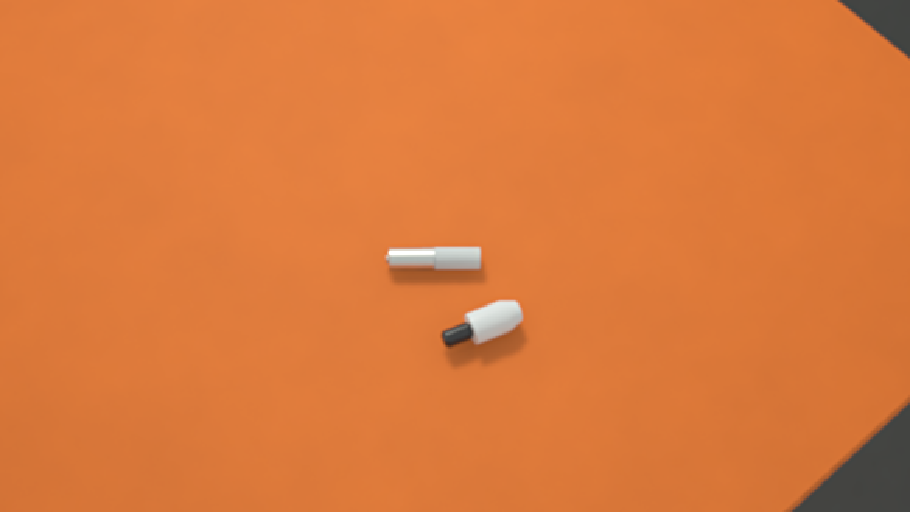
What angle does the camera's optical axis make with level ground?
~60°
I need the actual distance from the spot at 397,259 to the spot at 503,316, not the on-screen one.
~2.3 inches
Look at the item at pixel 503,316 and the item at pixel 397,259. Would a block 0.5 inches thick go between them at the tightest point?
yes
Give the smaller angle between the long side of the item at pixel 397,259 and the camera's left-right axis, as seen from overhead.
~1°
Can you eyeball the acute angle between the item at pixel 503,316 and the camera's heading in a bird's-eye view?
~66°
